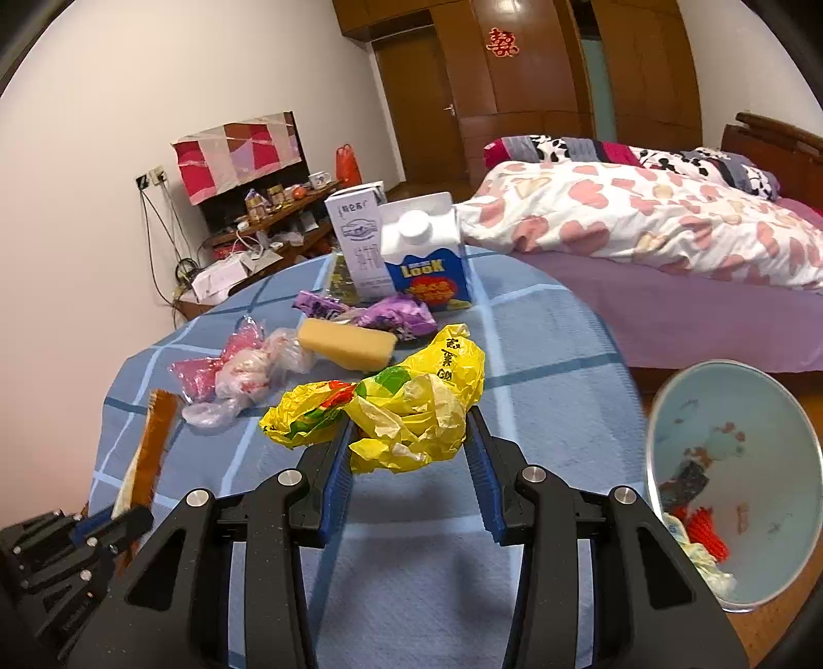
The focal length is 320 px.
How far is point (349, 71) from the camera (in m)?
2.454
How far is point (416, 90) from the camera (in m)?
2.934
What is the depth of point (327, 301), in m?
0.305
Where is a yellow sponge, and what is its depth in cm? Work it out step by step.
Pixel: (353, 347)
Opposite edges: (341, 366), (349, 325)
Span in the image = √((349 - 341)² + (366 - 325)²) = 42 px
Physical span ≈ 3.7 cm
Depth = focal length × physical span / span in the image = 320 × 3.7 / 42 = 28.2 cm
